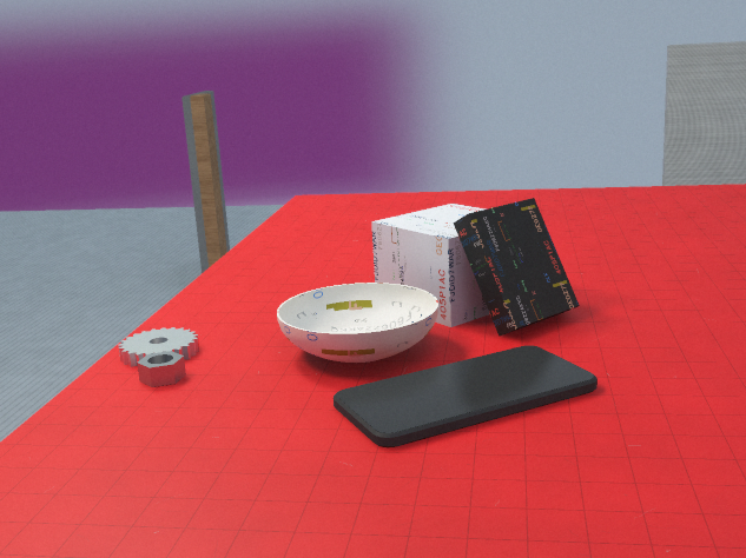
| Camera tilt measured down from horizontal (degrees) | 16 |
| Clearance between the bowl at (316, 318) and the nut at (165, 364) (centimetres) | 6 |
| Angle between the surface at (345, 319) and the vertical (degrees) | 55 |
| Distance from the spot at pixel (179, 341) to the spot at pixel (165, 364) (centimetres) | 5 |
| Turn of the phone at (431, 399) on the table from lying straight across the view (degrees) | 26 |
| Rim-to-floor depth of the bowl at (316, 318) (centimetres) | 3 |
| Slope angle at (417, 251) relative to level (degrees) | 90 |
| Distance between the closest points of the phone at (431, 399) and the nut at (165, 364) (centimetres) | 11 |
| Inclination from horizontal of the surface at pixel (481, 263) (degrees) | 89 |
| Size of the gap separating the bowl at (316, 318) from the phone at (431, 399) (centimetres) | 2 |
